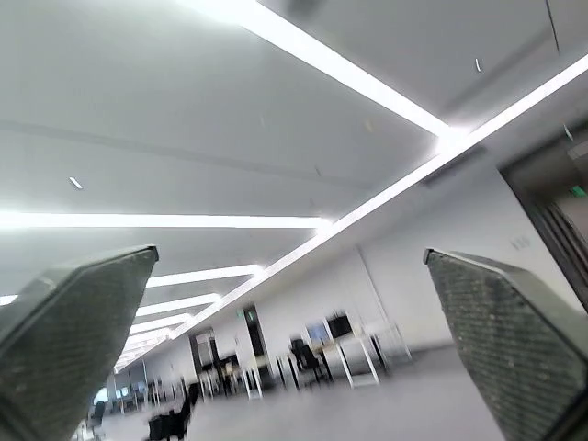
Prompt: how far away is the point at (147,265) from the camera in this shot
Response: approx. 90 millimeters

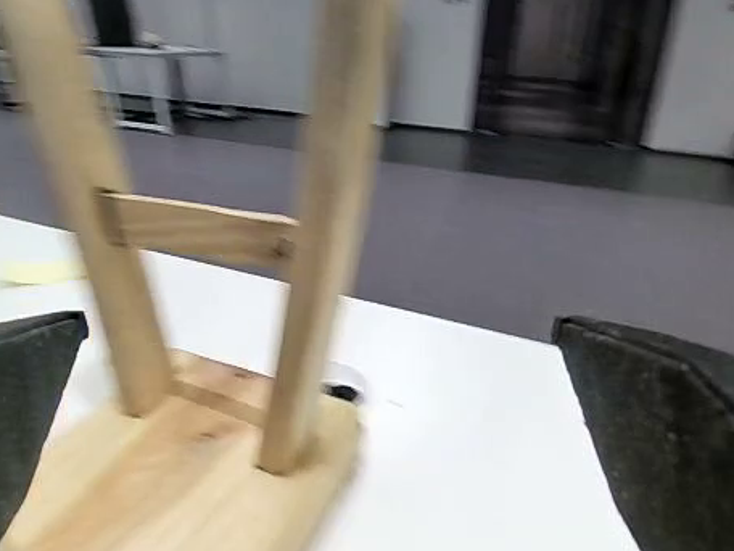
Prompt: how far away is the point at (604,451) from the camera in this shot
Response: approx. 84 millimeters

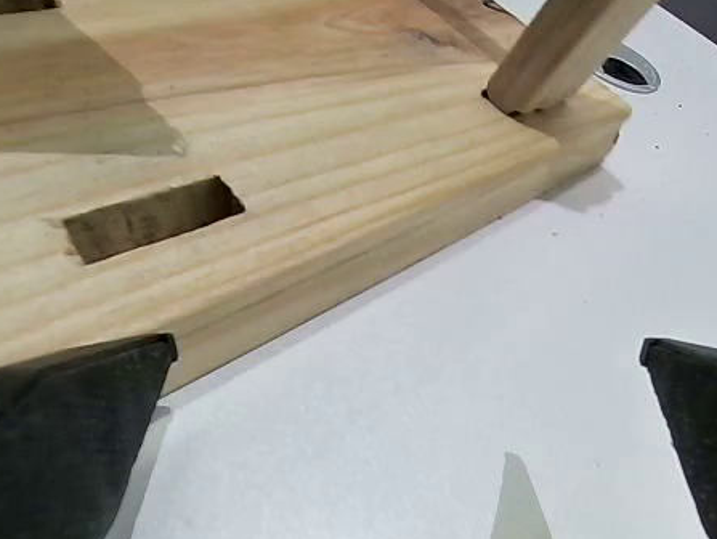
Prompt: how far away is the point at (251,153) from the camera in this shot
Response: approx. 136 millimeters

